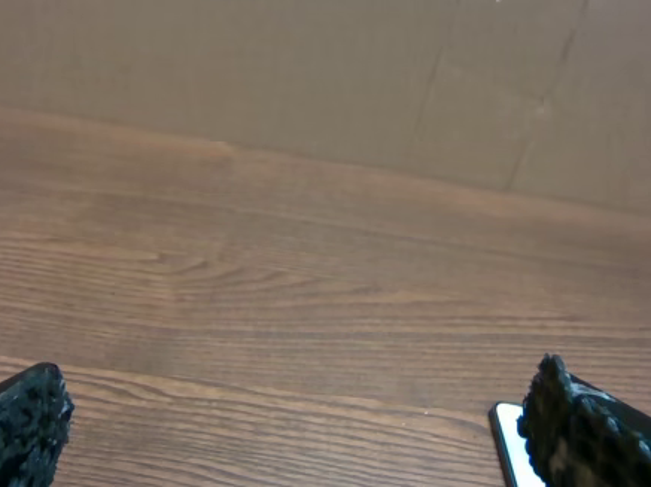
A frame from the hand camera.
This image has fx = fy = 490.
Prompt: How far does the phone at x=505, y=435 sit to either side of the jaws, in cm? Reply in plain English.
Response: The arm's lateral step to align the jaws with the phone at x=505, y=435 is 12.1cm to the right.

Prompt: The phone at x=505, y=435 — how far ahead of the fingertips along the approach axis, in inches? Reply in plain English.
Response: The fingertips would come level with the phone at x=505, y=435 after a forward move of 5.3in.

